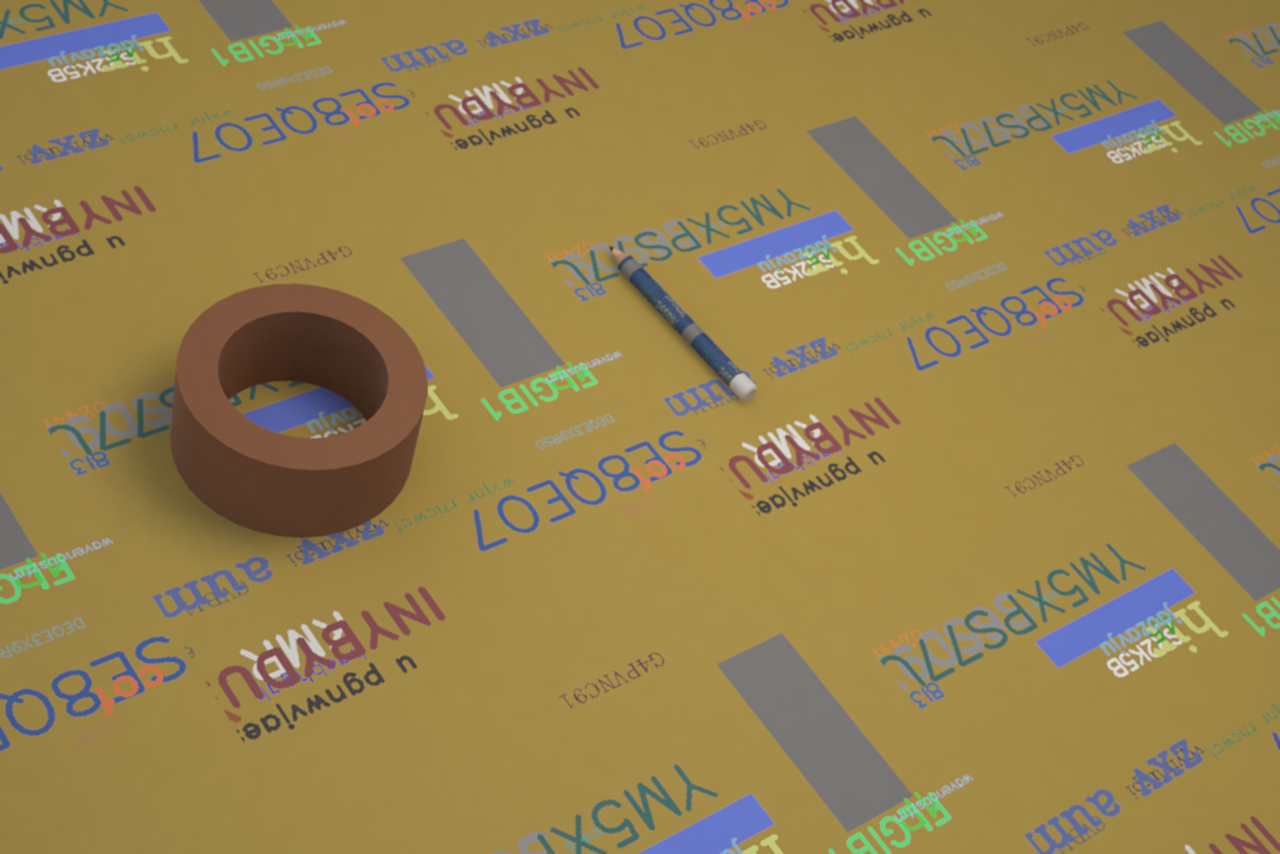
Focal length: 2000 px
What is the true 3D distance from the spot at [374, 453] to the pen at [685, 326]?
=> 8.5 inches.
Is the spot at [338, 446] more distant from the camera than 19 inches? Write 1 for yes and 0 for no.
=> 1
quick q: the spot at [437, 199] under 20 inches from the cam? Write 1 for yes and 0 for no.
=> 0
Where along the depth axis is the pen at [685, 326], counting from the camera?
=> 40.6 inches.
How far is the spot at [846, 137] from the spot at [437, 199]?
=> 10.3 inches.
